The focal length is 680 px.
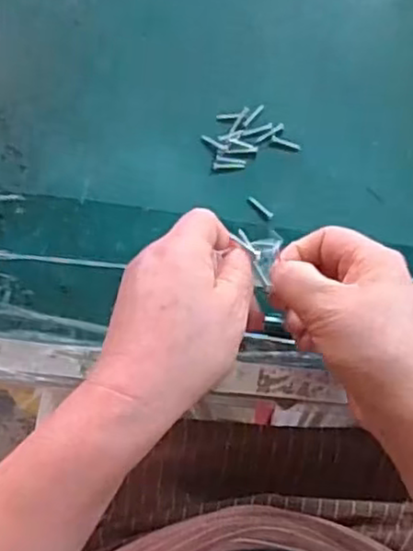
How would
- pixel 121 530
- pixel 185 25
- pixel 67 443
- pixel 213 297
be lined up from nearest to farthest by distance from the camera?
1. pixel 67 443
2. pixel 213 297
3. pixel 121 530
4. pixel 185 25

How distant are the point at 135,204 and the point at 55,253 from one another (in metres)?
0.061

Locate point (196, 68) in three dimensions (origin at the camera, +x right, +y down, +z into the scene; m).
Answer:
(-0.007, -0.137, 0.482)

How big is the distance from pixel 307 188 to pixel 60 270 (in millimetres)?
172

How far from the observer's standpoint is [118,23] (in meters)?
0.487

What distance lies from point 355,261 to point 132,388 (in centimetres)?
14.3

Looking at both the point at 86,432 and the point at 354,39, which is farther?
the point at 354,39

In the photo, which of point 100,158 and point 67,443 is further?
point 100,158

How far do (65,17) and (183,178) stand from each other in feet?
0.459

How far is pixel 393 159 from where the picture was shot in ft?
1.553

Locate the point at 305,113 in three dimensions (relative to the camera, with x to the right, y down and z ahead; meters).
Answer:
(0.066, -0.106, 0.476)

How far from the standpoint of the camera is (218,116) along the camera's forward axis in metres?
0.473

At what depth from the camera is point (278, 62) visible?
487 millimetres

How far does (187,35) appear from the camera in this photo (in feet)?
1.605

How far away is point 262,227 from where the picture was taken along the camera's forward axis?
0.452 meters

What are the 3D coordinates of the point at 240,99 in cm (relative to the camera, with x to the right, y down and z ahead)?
(2.2, -11.5, 47.7)

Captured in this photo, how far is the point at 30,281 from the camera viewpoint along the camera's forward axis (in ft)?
1.461

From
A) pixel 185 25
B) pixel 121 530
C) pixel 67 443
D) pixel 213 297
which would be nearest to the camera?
pixel 67 443

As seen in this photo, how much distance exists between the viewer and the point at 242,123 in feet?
1.548

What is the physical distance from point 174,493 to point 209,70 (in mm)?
293

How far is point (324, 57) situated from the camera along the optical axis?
1.602 feet

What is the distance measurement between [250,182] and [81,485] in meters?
0.246
